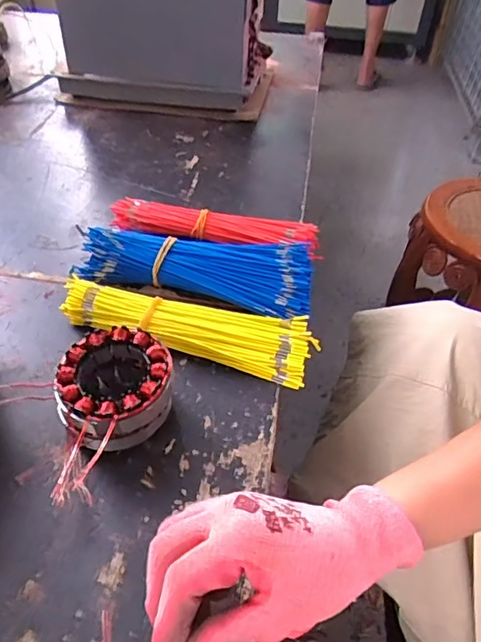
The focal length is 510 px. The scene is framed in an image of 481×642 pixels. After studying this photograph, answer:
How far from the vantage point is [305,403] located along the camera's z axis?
3.641 feet

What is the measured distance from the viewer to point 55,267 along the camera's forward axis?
567 millimetres

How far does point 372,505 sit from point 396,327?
12.62 inches

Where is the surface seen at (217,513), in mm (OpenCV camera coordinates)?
(-12, 104, 275)

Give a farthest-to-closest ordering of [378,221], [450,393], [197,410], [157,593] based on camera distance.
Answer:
[378,221]
[450,393]
[197,410]
[157,593]

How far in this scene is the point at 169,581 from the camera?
0.252 meters

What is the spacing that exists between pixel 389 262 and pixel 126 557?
128.4 cm

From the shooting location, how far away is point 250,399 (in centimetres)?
44.4

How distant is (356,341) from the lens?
0.647 meters

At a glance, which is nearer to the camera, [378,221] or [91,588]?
[91,588]

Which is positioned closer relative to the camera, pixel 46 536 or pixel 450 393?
pixel 46 536

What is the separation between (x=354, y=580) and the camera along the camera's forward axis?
0.882 feet

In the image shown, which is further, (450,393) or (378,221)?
(378,221)

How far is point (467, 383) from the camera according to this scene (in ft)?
1.584

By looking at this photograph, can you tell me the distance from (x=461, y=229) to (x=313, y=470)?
60.8 cm

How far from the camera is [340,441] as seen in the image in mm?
543

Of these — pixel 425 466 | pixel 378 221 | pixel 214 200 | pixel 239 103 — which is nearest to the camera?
pixel 425 466

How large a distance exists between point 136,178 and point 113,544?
501 mm

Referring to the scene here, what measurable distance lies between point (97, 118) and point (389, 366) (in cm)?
61.0

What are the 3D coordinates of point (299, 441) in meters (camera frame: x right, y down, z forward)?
(0.122, 0.249, 1.052)

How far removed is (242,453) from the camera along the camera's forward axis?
15.96 inches

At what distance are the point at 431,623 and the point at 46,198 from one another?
62.8 centimetres

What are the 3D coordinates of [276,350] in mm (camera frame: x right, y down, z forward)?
(33, 27, 461)
